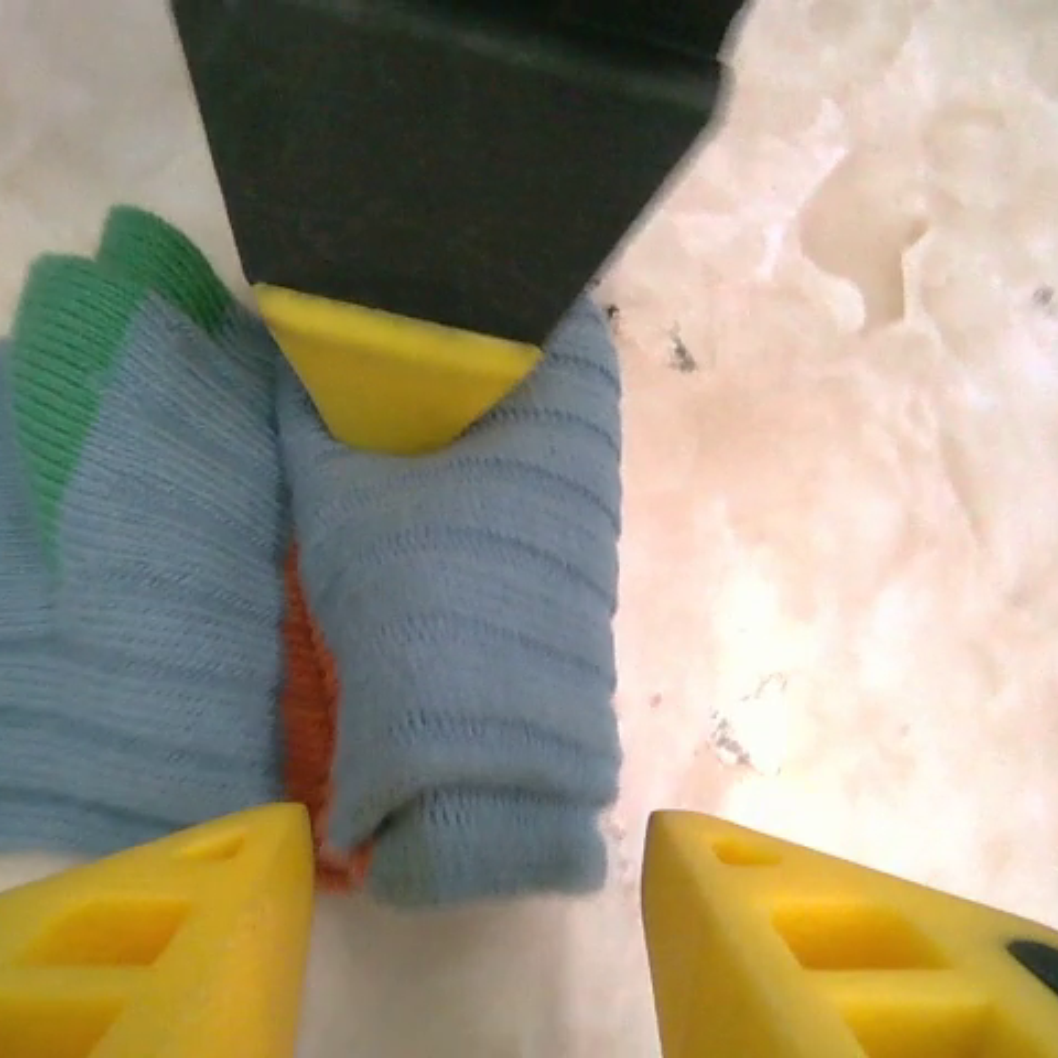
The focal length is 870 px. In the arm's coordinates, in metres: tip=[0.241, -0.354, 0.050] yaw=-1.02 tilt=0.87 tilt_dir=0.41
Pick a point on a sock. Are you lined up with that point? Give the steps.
Sock: pixel (459, 567)
Going straight down, the gripper lands at: (475, 854)
Offset right in the picture ≈ -0.002 m
Offset up in the picture ≈ 0.034 m
Picture right, in the arm's axes = (cos(yaw), sin(yaw)) = (cos(-1.02), sin(-1.02)) = (0.523, -0.852)
Picture up, in the arm's axes = (-sin(yaw), cos(yaw)) = (0.852, 0.523)
Move = offset right × picture right + offset up × picture up = -0.002 × (0.523, -0.852) + 0.034 × (0.852, 0.523) = (0.028, 0.019) m
Target = tip + move = (0.241, -0.354) + (0.028, 0.019) = (0.269, -0.335) m
Distance to move = √(0.028² + 0.019²) = 0.034 m
Lined up (within 0.02 m)? 0.034 ≥ 0.02, so no
